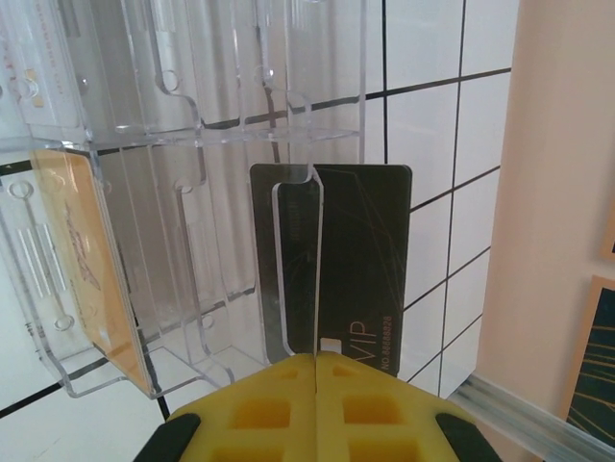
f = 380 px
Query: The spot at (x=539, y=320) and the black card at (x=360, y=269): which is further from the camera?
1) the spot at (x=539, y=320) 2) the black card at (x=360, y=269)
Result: 1) the spot at (x=539, y=320)
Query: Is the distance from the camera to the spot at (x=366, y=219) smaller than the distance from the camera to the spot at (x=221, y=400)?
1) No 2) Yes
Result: 1) No
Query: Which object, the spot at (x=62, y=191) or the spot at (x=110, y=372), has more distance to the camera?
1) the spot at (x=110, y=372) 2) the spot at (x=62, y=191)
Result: 1) the spot at (x=110, y=372)
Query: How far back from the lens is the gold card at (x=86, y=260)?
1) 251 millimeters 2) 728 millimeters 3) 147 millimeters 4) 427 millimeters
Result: 3) 147 millimeters
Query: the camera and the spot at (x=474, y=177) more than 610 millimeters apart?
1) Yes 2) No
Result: 2) No
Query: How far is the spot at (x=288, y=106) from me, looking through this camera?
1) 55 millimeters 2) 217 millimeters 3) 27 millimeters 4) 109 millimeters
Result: 2) 217 millimeters
